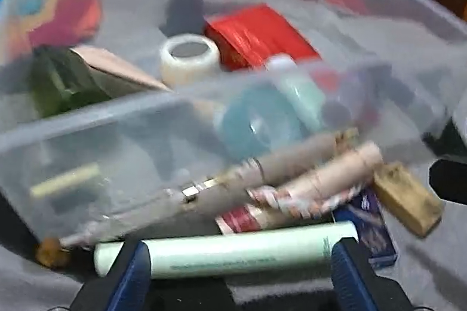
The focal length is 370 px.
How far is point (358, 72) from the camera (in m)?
0.148
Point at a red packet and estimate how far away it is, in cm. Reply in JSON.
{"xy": [260, 35], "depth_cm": 24.6}
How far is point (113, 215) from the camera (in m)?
0.146
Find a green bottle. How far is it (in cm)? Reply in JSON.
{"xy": [60, 77], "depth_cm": 17.5}
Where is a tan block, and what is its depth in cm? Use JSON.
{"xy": [406, 193], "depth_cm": 17.5}
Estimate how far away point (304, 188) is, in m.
0.157
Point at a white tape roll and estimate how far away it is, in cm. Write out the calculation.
Location: (190, 53)
Endpoints: (159, 67), (218, 48)
Span in the image = √((218 − 159)² + (67 − 48)²) = 62 px
Actual span ≈ 3.9 cm
Depth = focal length × actual span ÷ span in the image = 370 × 3.9 ÷ 62 = 23.3 cm
